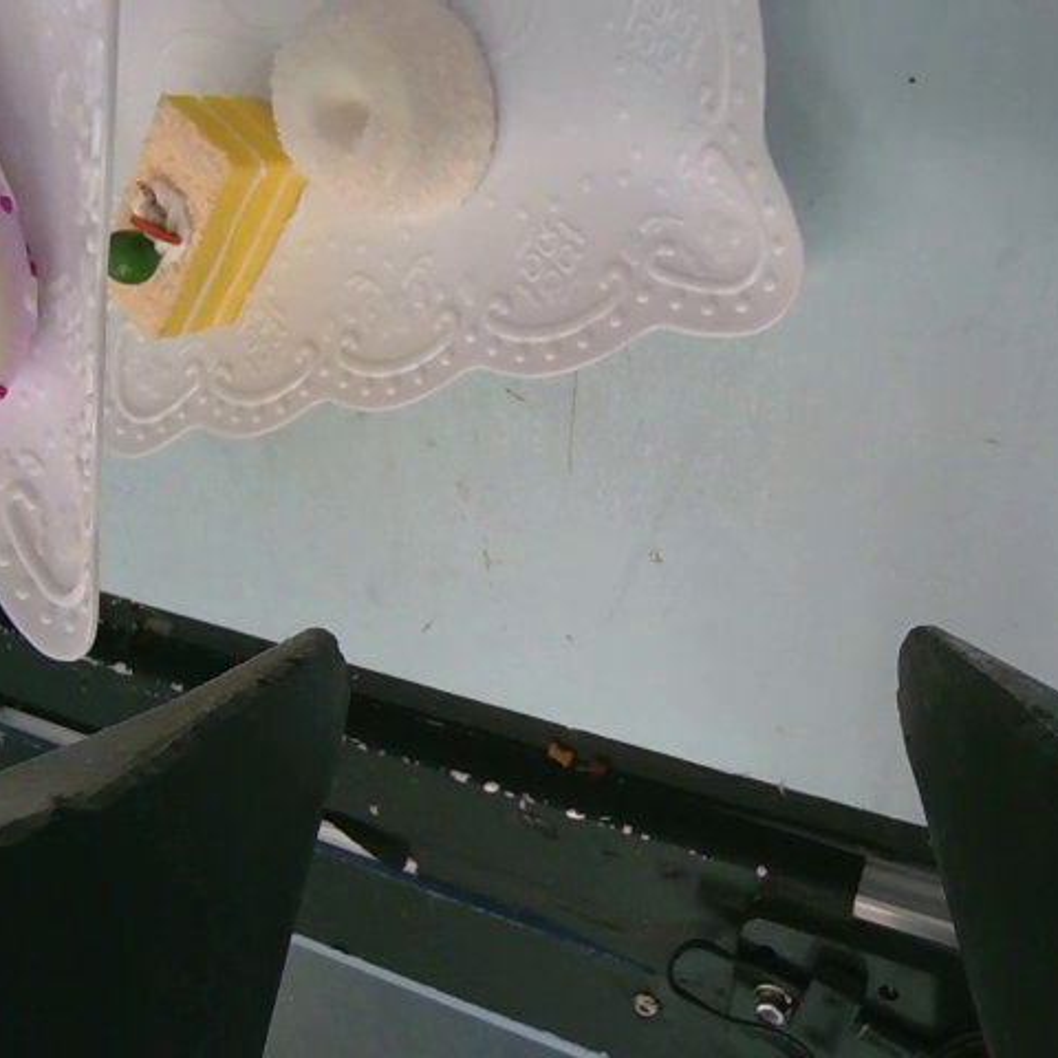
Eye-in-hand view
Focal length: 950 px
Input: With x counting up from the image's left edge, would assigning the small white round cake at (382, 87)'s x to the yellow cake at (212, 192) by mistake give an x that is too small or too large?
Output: Too large.
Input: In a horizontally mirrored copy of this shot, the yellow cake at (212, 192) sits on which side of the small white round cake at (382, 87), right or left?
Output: Right.
